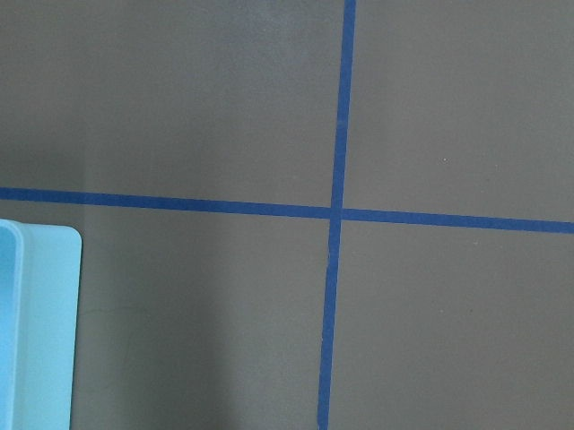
(1) How far does the camera sit from the spot at pixel (317,58)?
Solution: 368 mm
(2) how far apart the spot at pixel (296,90) and the spot at pixel (439,142)
Solution: 138 mm
(3) Is the spot at pixel (296,90) in excess of 800 mm from the lens? (Y/N)
Solution: N
